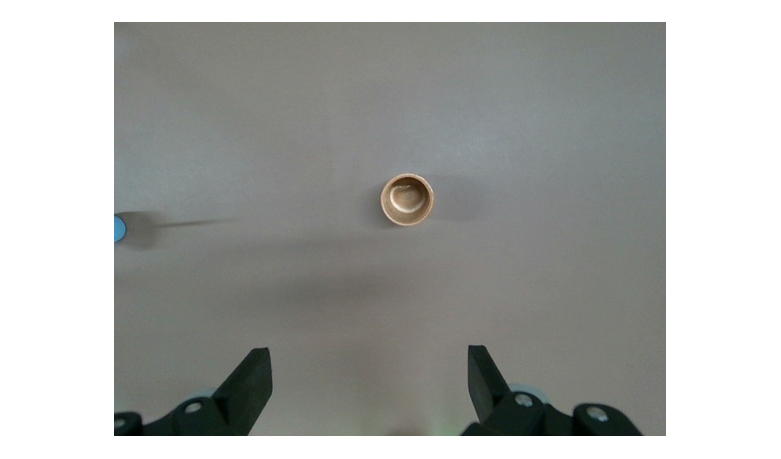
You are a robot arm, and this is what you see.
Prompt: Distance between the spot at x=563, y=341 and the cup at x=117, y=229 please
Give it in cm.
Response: 91.2

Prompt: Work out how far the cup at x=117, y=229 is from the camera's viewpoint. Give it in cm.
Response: 65.7

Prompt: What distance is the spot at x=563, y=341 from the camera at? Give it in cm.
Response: 65.4

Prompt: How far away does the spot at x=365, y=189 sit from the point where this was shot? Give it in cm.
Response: 63.3

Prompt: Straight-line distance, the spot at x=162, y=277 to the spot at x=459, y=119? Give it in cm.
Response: 67.3

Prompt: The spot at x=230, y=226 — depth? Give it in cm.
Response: 66.1

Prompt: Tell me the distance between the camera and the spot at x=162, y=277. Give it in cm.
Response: 68.6

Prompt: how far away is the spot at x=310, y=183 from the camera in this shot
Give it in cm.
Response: 63.8

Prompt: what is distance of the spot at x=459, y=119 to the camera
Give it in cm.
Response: 60.2

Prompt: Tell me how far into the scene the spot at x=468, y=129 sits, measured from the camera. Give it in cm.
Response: 60.3

